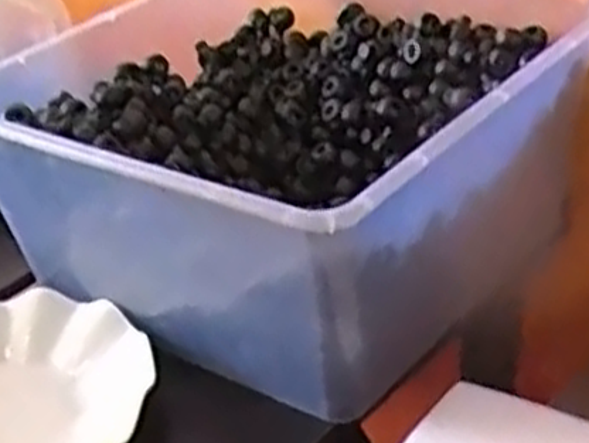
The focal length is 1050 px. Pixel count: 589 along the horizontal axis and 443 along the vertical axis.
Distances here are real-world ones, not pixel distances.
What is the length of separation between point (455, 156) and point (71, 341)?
0.25 meters

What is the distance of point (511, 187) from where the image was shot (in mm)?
609

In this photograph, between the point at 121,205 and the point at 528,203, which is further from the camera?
the point at 528,203

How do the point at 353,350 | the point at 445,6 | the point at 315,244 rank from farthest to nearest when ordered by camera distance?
1. the point at 445,6
2. the point at 353,350
3. the point at 315,244

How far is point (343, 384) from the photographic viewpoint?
1.779ft

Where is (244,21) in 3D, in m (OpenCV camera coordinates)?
(-0.037, -0.147, 0.788)

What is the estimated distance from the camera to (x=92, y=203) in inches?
23.31

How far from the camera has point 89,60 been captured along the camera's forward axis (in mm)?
708

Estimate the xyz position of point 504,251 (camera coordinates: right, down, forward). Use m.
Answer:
(0.128, 0.018, 0.633)

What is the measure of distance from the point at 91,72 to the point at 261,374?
25.8 cm

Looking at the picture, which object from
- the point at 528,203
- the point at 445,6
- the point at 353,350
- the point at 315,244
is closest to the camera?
the point at 315,244

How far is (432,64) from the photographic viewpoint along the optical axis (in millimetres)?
678

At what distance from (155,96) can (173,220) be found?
0.18 m

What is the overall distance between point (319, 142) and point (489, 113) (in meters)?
0.17

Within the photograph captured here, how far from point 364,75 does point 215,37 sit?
0.14 m

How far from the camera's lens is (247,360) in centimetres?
56.7

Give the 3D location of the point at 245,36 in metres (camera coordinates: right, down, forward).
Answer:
(-0.036, -0.137, 0.787)

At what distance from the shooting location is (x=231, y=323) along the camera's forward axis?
0.56 m

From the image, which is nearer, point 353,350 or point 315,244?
point 315,244

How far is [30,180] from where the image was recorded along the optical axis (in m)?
0.62

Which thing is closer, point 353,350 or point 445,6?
point 353,350

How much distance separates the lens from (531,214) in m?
0.65

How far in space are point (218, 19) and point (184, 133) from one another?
15.0 cm
